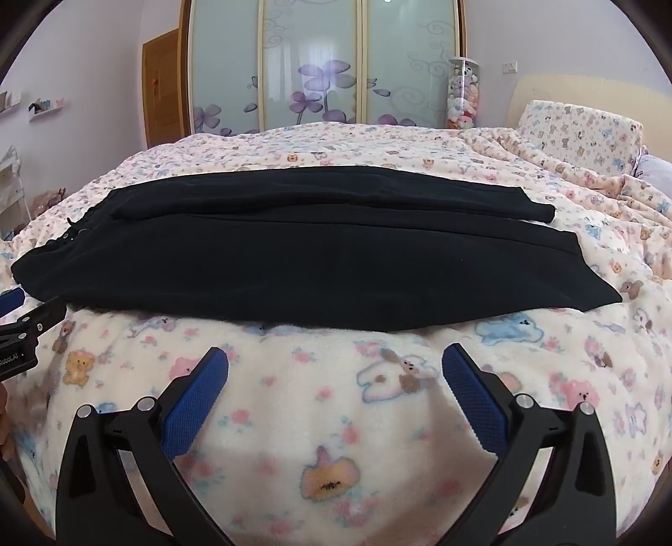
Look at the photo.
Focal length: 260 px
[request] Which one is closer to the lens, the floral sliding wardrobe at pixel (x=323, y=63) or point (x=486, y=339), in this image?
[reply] point (x=486, y=339)
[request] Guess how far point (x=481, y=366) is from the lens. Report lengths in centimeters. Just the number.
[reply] 12.7
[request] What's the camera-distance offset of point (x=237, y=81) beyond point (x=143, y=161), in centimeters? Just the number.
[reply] 97.8
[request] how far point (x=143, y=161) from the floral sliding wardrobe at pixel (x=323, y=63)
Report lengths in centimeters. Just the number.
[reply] 171.0
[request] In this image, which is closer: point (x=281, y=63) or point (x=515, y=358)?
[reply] point (x=515, y=358)
